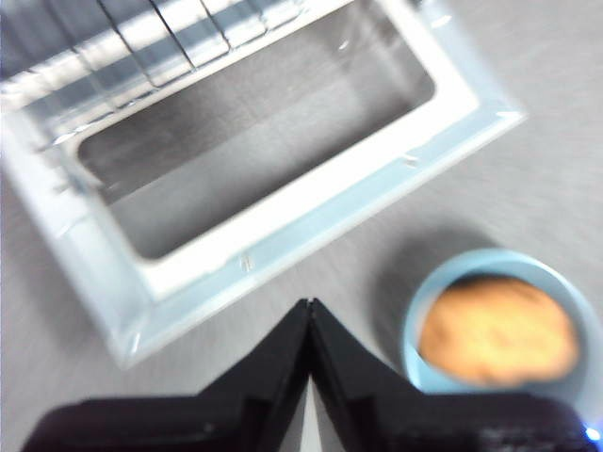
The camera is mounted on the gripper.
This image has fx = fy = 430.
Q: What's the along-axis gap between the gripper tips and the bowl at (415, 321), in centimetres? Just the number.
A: 12.9
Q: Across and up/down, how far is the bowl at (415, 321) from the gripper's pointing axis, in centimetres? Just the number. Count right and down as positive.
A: 6.7, 8.1
